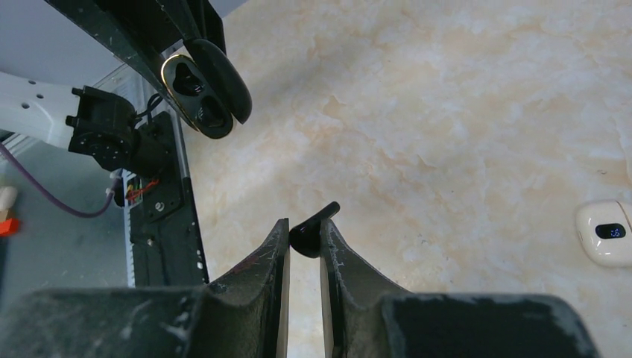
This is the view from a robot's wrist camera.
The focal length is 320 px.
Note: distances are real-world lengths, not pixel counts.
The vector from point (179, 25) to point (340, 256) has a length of 16.3cm.
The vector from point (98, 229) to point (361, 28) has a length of 52.8cm.
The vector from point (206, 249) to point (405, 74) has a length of 35.0cm.
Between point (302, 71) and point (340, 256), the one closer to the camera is point (340, 256).
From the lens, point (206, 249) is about 43.9cm away.
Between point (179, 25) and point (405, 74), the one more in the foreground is point (179, 25).
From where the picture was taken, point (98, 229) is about 53.2cm away.
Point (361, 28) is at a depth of 47.0cm.
